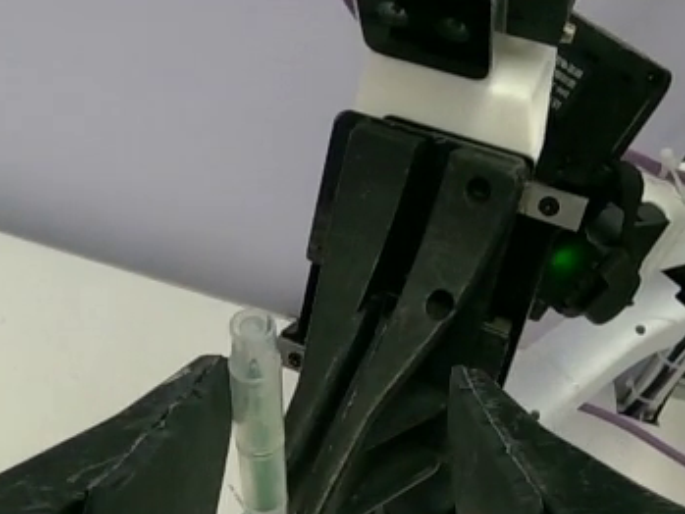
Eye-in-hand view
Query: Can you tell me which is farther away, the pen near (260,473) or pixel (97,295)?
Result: pixel (97,295)
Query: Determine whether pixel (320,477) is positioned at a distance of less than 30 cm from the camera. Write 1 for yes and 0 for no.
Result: 1
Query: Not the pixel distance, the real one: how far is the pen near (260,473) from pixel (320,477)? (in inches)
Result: 1.3 in
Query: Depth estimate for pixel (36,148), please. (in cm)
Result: 76.9 cm
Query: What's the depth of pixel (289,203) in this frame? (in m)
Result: 0.767 m
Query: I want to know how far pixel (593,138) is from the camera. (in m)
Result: 0.293 m
